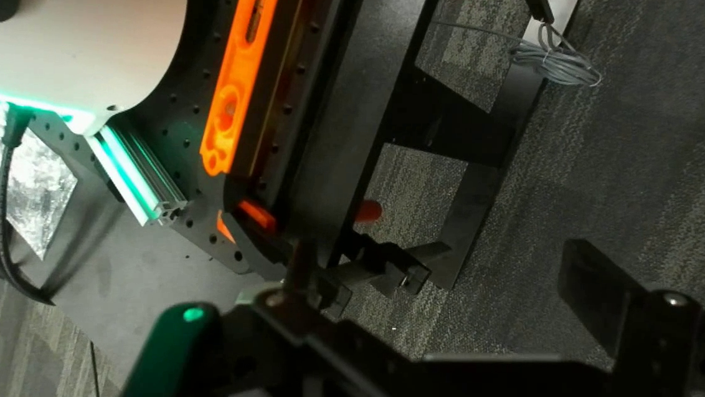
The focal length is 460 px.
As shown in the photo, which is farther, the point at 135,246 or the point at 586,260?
the point at 135,246

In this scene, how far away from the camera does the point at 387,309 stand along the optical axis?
3.526 ft

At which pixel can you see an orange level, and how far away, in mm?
(243, 70), 265 mm

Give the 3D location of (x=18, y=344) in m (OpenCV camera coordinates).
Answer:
(-1.367, 0.597, 1.892)

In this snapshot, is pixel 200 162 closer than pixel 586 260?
No

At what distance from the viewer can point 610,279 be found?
130 mm

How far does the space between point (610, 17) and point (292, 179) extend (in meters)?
0.82

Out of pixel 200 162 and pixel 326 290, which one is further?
pixel 200 162

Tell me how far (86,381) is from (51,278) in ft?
4.99

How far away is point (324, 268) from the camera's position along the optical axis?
26.2 centimetres

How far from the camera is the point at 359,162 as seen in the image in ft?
0.89

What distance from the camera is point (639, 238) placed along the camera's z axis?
0.82m

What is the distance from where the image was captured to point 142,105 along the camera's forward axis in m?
0.35

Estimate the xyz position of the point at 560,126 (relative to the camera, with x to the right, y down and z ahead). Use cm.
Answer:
(40.4, -14.0, 88.5)

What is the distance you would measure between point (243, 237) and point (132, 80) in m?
0.13

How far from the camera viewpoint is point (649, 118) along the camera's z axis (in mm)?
812

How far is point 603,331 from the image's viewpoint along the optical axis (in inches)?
5.24

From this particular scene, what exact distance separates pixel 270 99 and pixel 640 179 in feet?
2.59
